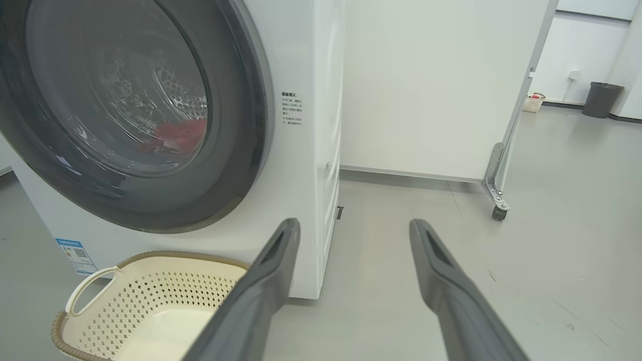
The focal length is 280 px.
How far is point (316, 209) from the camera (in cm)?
49.2
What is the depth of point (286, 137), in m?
0.413
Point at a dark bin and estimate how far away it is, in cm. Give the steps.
Position in the image: (601, 98)
Edges: (597, 117), (608, 83)
Apparent size = √((608 − 597)² + (117 − 83)²) = 36 px
True size ≈ 27.4 cm
Distance from the camera = focal length × true size / apparent size = 280 × 27.4 / 36 = 213.1 cm
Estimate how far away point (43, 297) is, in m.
0.604
